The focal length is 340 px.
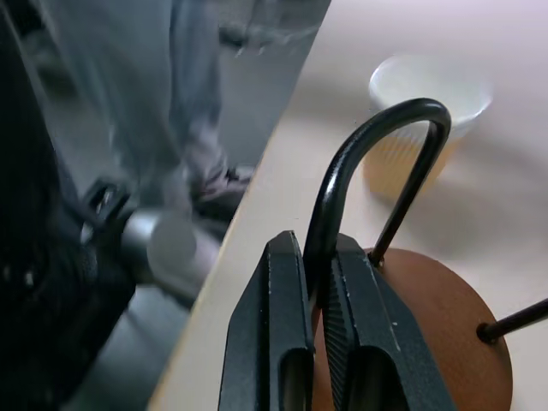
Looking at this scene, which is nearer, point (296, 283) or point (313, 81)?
point (296, 283)

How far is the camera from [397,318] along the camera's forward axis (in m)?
0.064

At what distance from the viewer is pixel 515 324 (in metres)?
0.133

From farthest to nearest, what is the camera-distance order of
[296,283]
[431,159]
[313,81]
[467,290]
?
[313,81] → [467,290] → [431,159] → [296,283]

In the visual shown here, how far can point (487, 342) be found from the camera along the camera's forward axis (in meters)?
0.146

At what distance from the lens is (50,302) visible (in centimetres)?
28.0

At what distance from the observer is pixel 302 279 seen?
0.231ft

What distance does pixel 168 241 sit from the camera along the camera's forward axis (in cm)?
41.6

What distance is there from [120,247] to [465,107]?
14.31 inches

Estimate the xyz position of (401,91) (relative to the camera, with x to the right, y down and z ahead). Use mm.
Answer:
(87, -77, 225)

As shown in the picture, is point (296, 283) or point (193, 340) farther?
point (193, 340)

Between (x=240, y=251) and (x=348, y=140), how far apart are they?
6.70 inches

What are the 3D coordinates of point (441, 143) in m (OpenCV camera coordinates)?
(0.054, -0.020, 0.107)

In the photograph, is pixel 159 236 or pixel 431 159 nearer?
pixel 431 159

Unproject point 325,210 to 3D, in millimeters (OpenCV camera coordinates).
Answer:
(13, 1, 80)

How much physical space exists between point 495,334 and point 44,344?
0.322 meters

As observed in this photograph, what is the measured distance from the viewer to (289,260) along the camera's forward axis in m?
0.076

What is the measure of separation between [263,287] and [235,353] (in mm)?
15

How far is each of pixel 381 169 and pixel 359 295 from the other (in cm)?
19.3

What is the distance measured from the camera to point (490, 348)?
145mm

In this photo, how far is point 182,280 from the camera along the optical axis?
431 mm

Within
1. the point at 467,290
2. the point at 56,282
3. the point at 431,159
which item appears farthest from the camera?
the point at 56,282
